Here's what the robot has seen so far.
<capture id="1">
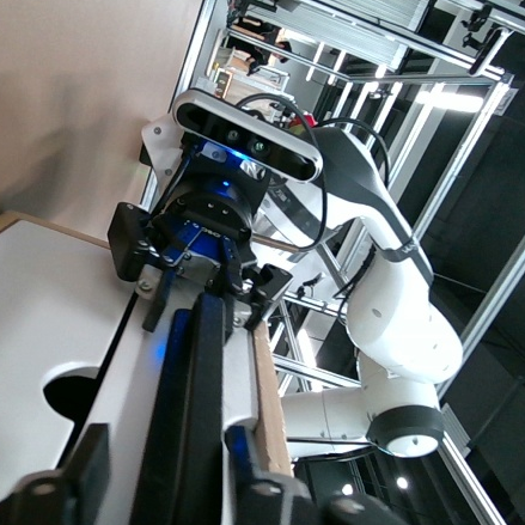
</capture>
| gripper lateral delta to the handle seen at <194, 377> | right 0.4 inches |
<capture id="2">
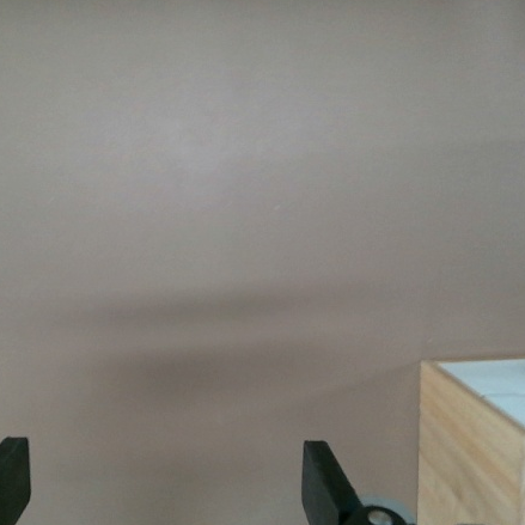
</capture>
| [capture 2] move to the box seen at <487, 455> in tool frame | right 11.6 inches, then down 5.5 inches, then forward 10.9 inches |
